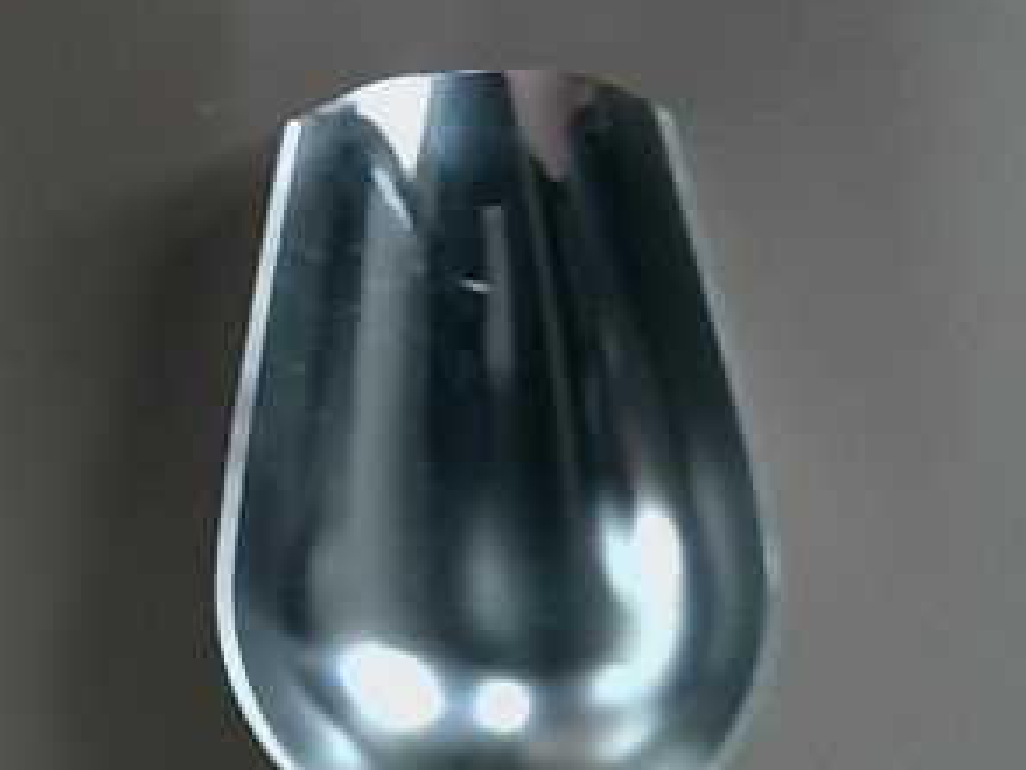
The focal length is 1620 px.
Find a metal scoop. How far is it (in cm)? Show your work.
Location: (502, 579)
Opposite edges: (246, 714), (747, 714)
Span in pixels = 747 − 246 = 501 px
Real span ≈ 8.9 cm
Distance from the camera = focal length × real span / span in pixels = 1620 × 8.9 / 501 = 28.8 cm
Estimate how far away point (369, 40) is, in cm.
32.0
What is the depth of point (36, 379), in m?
0.335
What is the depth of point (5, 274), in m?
0.334
